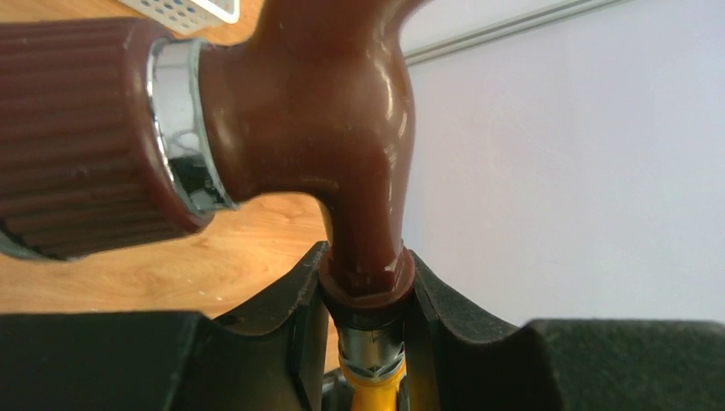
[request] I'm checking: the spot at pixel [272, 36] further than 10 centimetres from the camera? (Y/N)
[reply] N
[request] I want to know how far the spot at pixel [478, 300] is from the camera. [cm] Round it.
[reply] 83 centimetres
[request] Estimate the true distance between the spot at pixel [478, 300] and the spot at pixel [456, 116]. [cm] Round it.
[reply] 44 centimetres
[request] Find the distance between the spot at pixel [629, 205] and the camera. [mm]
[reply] 709 millimetres
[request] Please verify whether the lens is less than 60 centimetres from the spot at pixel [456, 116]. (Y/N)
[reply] N
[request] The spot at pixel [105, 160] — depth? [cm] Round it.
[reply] 6 centimetres
